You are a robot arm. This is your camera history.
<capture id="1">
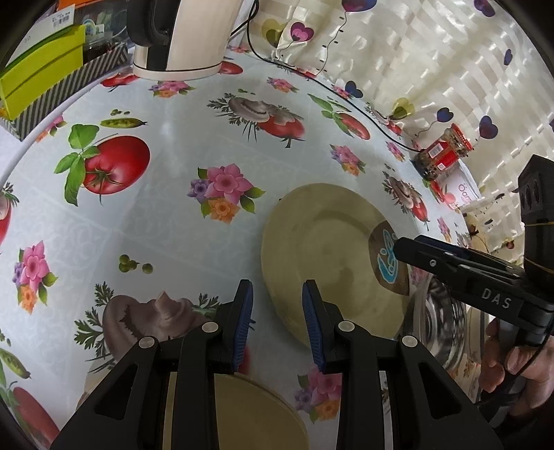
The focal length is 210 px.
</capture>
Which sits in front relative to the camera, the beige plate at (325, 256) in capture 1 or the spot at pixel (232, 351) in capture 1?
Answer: the spot at pixel (232, 351) in capture 1
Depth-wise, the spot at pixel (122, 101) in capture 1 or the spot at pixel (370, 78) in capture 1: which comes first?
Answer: the spot at pixel (122, 101) in capture 1
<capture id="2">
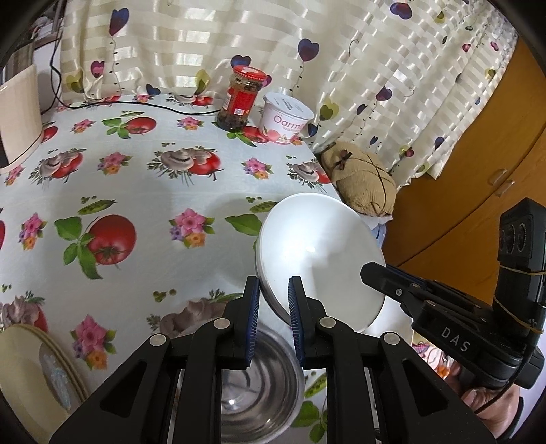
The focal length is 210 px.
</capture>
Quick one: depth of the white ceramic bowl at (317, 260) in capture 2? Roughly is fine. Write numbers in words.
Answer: nineteen centimetres
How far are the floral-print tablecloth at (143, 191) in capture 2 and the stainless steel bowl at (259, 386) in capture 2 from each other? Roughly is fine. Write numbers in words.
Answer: twenty-seven centimetres
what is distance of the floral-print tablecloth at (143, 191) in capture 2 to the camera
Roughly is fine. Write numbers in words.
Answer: twenty-four centimetres
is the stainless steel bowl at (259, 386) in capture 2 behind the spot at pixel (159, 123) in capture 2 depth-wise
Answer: no
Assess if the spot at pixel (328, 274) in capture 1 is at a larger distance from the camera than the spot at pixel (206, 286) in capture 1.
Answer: yes
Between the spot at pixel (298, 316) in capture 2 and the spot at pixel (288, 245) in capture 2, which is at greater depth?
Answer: the spot at pixel (288, 245) in capture 2
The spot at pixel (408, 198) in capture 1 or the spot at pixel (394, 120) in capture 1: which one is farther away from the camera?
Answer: the spot at pixel (394, 120) in capture 1
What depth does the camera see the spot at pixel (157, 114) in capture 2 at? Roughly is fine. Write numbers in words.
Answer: thirty-five centimetres
